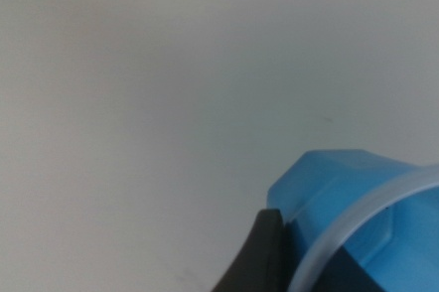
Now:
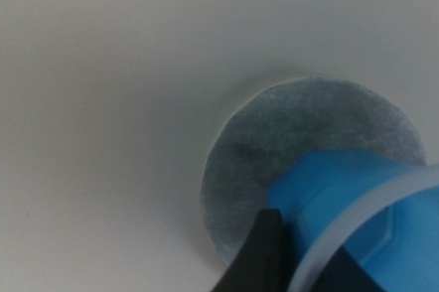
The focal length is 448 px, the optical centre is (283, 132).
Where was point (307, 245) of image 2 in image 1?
on the gripper
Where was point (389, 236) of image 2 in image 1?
moved
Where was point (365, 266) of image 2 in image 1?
moved
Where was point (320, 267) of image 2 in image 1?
on the gripper
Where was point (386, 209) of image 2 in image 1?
moved
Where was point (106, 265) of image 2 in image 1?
out of view
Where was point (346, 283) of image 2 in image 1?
on the gripper
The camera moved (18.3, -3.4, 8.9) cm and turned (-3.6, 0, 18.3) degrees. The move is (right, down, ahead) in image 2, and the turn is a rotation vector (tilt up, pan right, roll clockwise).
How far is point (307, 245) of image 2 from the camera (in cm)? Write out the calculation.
Same point in image 1: it moves with the camera, so can't triangulate
Depth by eye ~ 9.5 cm
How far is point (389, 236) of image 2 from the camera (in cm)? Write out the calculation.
Same point in image 1: it moved, so can't triangulate
Depth by eye ~ 16.2 cm
